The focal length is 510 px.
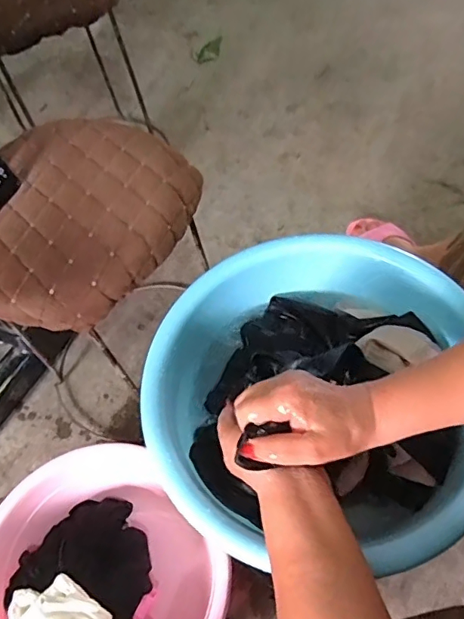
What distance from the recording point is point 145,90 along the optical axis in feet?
4.86

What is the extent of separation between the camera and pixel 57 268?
0.57m

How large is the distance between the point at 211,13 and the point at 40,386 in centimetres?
126.8

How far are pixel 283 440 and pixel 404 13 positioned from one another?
160.2 cm

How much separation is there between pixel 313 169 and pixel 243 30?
61.4 cm

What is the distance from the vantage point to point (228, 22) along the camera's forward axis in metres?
1.60

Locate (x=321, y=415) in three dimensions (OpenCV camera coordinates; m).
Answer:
(0.068, 0.081, 0.382)

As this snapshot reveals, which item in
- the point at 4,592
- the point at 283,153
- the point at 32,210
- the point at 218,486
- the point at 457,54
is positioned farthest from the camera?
the point at 457,54

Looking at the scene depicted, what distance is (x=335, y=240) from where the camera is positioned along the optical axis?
1.872 feet

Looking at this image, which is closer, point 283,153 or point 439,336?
point 439,336

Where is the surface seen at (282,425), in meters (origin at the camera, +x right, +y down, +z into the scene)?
(0.039, 0.091, 0.389)

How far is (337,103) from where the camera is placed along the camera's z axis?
1.33 m

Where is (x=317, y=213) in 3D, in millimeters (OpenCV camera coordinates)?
(190, -208, 1161)

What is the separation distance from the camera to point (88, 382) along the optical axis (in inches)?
38.63

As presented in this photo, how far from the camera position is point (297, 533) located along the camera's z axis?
37.2 centimetres

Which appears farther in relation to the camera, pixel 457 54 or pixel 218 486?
pixel 457 54

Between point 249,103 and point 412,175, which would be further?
point 249,103

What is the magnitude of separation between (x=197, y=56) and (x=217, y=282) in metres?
1.18

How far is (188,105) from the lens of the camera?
140.3 centimetres

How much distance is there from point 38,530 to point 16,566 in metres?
0.06

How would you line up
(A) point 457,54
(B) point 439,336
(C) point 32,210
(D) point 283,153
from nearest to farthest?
(B) point 439,336 → (C) point 32,210 → (D) point 283,153 → (A) point 457,54

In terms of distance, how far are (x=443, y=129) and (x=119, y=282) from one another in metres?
1.08

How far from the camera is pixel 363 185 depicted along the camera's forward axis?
46.87 inches
